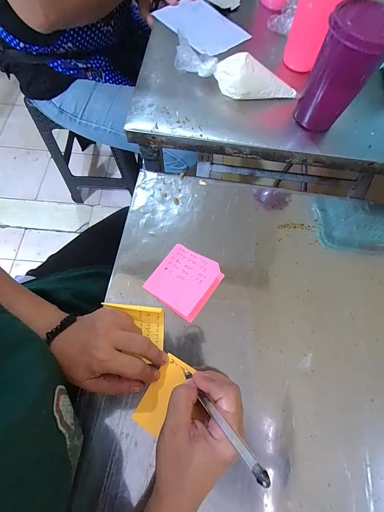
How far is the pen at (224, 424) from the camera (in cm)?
20.9
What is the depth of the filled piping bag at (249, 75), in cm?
35.3
